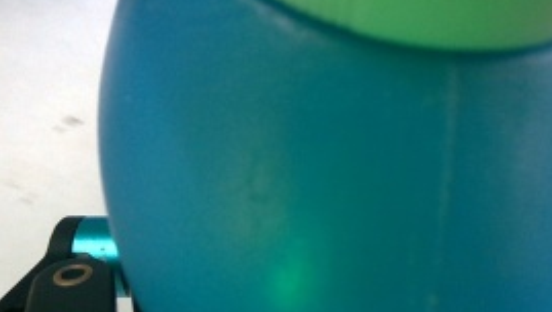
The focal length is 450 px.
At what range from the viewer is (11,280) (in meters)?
0.224

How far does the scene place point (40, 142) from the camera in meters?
0.271

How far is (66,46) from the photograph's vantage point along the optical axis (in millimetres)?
316

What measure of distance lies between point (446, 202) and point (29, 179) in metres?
0.261

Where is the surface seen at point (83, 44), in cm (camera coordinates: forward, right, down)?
(31.9, -14.1, -8.2)

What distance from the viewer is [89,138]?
276 millimetres

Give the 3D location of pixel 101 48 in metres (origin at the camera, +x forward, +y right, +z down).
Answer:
(0.318, -0.127, -0.078)

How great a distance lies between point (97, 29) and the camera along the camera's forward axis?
1.077 ft

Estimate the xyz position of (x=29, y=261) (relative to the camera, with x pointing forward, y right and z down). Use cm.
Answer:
(23.1, -13.3, 5.7)

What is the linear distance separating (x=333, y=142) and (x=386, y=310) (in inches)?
0.88

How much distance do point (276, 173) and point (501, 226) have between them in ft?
0.094

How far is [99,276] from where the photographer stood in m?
0.079

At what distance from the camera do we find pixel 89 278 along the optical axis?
78 mm

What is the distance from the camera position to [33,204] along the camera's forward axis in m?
0.249

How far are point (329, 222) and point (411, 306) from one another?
0.015 m

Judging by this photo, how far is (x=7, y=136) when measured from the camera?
0.889 feet
